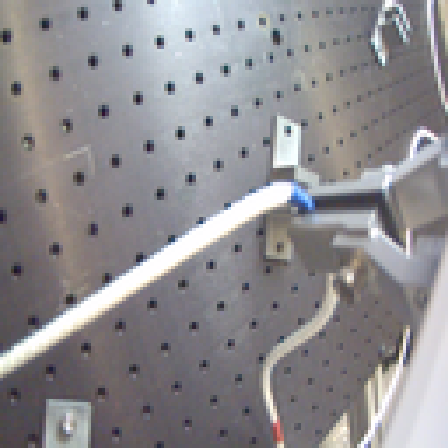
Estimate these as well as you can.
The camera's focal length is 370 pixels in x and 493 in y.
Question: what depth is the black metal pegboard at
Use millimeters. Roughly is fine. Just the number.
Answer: 222

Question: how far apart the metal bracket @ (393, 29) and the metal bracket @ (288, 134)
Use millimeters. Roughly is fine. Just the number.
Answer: 215

